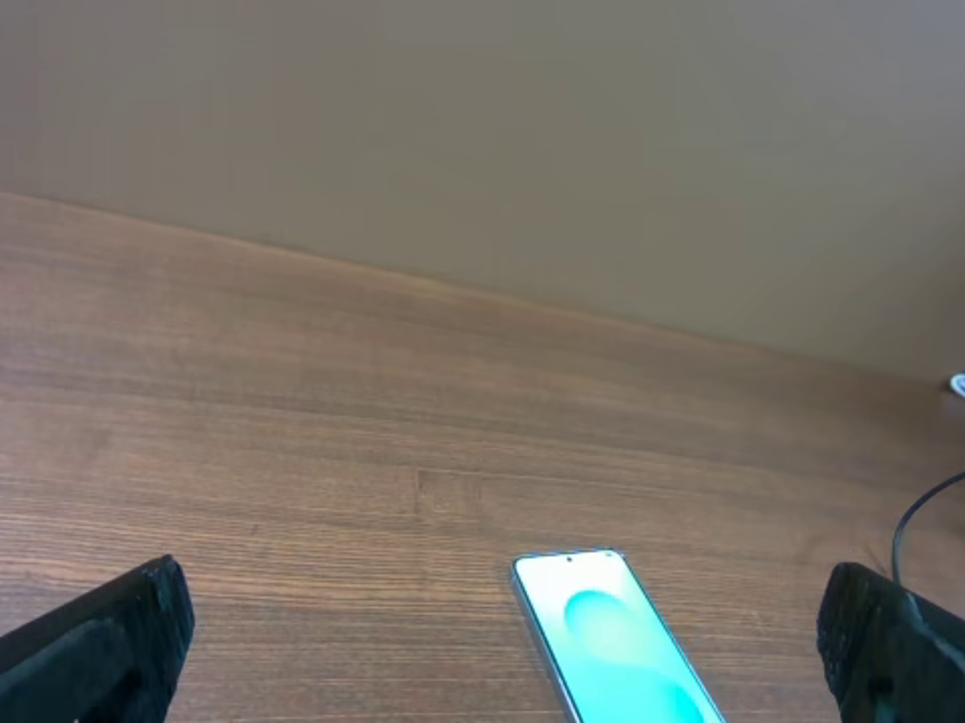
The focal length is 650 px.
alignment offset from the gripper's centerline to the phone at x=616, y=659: right: 1.9 in, then down: 7.4 in
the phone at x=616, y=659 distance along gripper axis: 5.6 in
